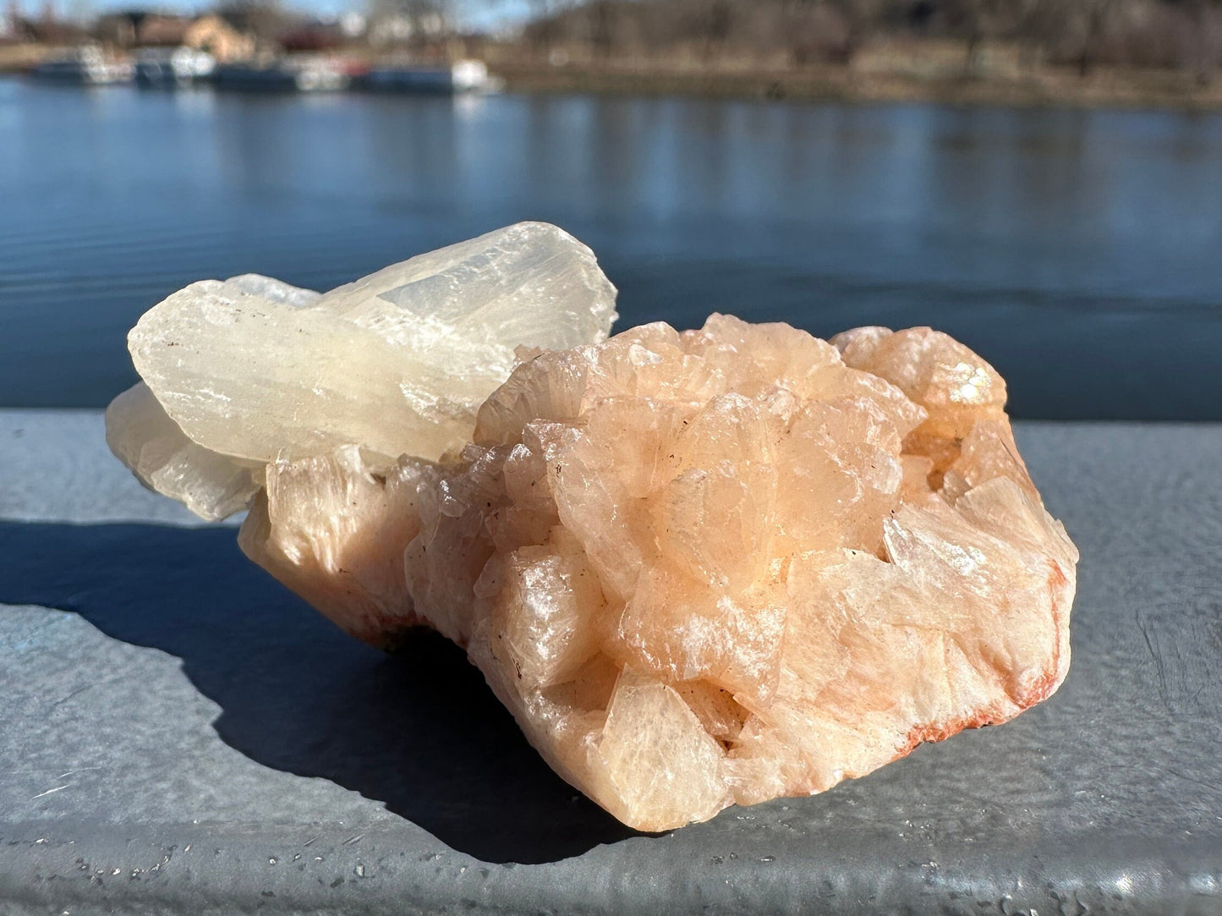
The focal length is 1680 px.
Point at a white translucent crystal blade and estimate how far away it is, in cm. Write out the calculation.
Position in the image: (367, 348)
Edge pixels: (154, 392), (612, 293)
Span in pixels = √((612 − 154)² + (392 − 293)²) = 469 px
Physical span ≈ 4.3 cm
Depth = focal length × physical span / span in pixels = 1680 × 4.3 / 469 = 15.4 cm
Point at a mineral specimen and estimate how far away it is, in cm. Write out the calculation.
Position in the image: (628, 514)
Edge pixels: (123, 397), (1068, 646)
Span in pixels = √((1068 − 123)² + (646 − 397)²) = 977 px
Physical span ≈ 8.0 cm
Depth = focal length × physical span / span in pixels = 1680 × 8.0 / 977 = 13.8 cm
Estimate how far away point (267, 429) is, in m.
0.149
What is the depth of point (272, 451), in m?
0.150
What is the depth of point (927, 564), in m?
0.137
